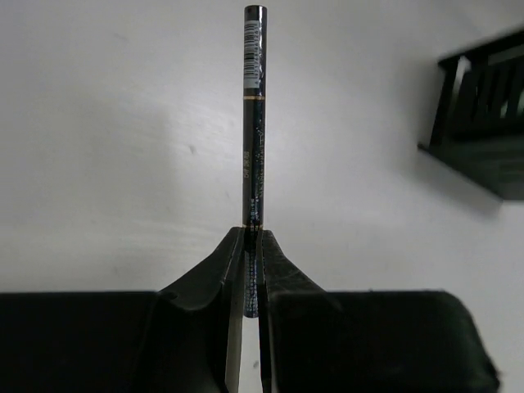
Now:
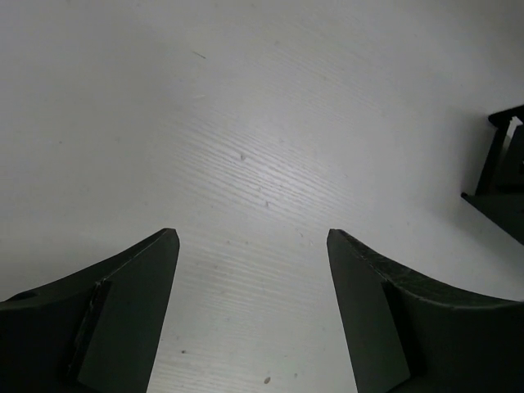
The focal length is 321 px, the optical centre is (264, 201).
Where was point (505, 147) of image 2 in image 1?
[455, 92]
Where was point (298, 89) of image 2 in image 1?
[241, 62]
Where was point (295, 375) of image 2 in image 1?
hidden
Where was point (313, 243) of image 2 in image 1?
[280, 224]
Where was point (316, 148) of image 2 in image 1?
[269, 124]
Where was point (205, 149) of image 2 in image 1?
[149, 148]
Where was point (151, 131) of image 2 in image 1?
[82, 138]
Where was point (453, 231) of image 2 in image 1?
[413, 183]
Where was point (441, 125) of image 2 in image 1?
[393, 77]
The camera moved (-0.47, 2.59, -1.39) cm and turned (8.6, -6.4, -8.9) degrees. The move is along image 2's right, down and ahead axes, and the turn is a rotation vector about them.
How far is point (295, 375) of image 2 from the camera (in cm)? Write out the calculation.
Same point in image 1: hidden, so can't triangulate
Estimated depth ≈ 25.4 cm
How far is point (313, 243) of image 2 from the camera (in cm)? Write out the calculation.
Same point in image 1: (280, 224)
Lens distortion: small
With the camera's turn undone = (280, 224) rotated by (-8.6, 6.4, 8.9) degrees = (309, 279)
Disparity in y = 279 - 243 = 36 px
Pixels from centre = 279 - 201 = 78 px
Depth = (focal length · move down - pixels from centre · move ahead) / disparity = (321 · 2.59 - 78 · (-1.39)) / 36 = (831.39 - (-108.42)) / 36 = 939.81 / 36 = 26.1 cm
